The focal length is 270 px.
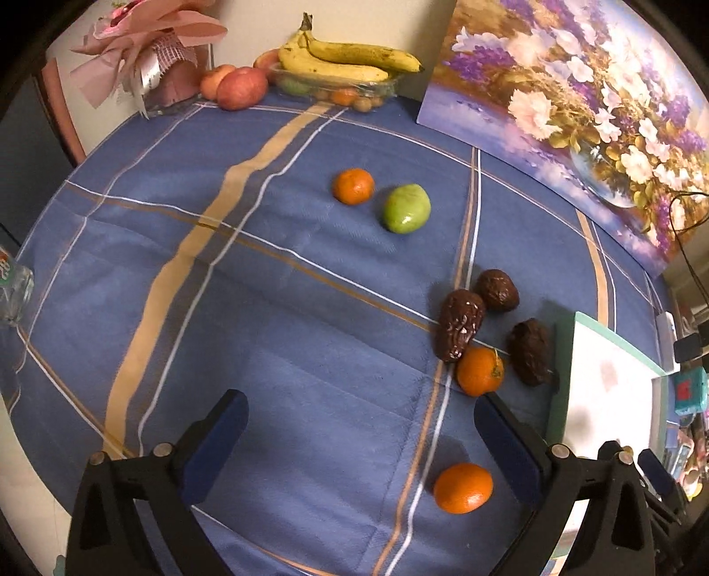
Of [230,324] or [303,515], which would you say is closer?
[303,515]

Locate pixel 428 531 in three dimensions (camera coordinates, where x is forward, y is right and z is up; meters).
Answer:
(0.140, 0.049, -0.155)

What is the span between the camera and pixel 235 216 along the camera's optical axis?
211 millimetres

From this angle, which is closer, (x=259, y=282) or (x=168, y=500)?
(x=168, y=500)

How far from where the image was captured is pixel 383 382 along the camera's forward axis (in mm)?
180

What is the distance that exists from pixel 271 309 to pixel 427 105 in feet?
1.112

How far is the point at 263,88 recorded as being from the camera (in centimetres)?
27.5

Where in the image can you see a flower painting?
(576, 111)

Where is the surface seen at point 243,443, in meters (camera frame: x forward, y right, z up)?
(0.150, -0.074, -0.086)

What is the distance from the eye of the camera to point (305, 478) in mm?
148

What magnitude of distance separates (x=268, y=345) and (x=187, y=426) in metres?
0.084

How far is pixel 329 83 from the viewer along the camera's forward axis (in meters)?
0.271

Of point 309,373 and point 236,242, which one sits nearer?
point 309,373

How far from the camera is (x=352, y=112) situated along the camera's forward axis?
30.3 centimetres

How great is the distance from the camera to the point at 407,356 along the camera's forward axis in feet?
0.619

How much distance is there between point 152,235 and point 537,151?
48.5cm

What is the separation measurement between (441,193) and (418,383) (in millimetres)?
191

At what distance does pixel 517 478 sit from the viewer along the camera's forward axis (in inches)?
2.52

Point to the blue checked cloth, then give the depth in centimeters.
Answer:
(266, 310), 18.6 centimeters
